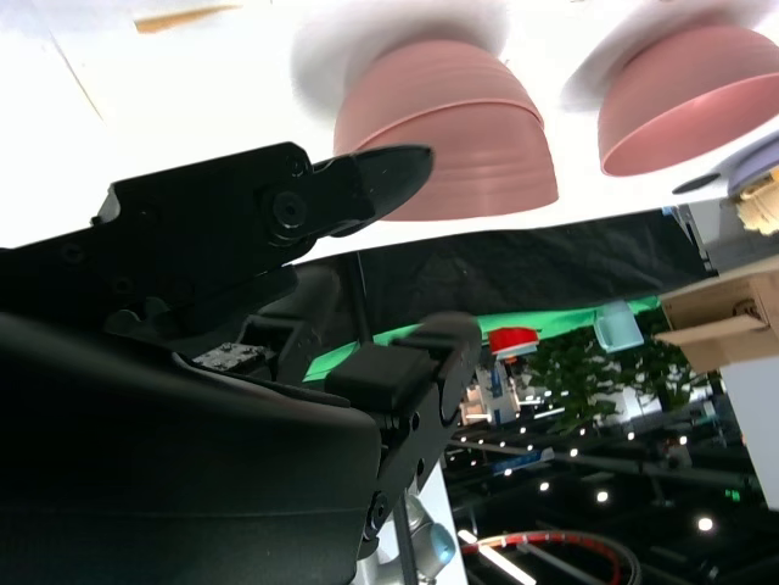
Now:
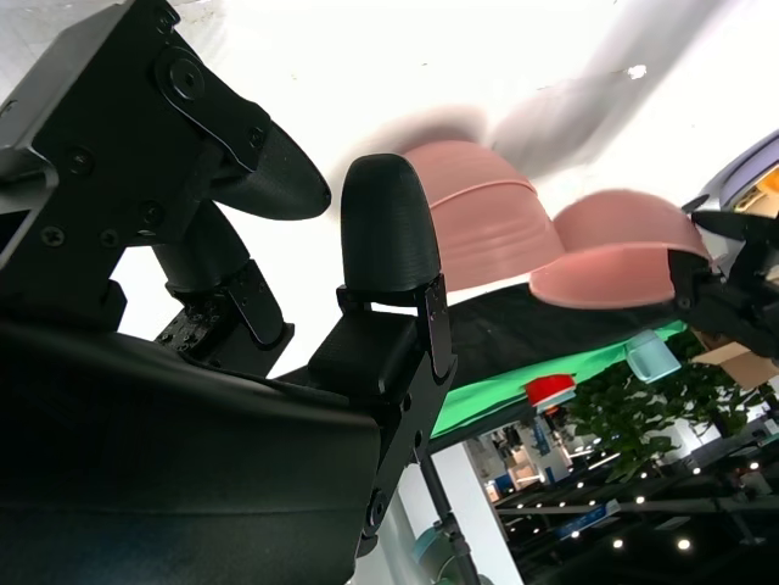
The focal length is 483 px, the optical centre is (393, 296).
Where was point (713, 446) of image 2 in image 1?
[652, 417]
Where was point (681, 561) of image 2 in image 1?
[594, 509]
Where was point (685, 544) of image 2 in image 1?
[604, 496]
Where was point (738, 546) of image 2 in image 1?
[648, 505]
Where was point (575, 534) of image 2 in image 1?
[507, 472]
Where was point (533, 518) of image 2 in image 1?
[473, 452]
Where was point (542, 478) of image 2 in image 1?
[489, 418]
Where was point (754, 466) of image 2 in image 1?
[683, 440]
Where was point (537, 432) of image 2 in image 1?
[494, 375]
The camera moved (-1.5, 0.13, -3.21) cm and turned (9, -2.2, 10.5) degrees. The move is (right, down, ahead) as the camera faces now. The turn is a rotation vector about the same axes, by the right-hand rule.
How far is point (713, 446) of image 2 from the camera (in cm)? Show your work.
Same point in image 1: (652, 417)
Lens distortion: small
Corrected for the turn = (652, 417) rotated by (-9, 2.2, -10.5) degrees = (715, 449)
Disparity in y = 449 − 446 = 3 px, too small to triangulate
Depth by eye ≈ 418.3 cm
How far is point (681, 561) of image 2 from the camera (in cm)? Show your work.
Same point in image 1: (594, 509)
Lens distortion: small
Corrected for the turn = (594, 509) rotated by (-9, 2.2, -10.5) degrees = (681, 564)
Disparity in y = 564 − 561 = 3 px, too small to triangulate
Depth by eye ≈ 414.1 cm
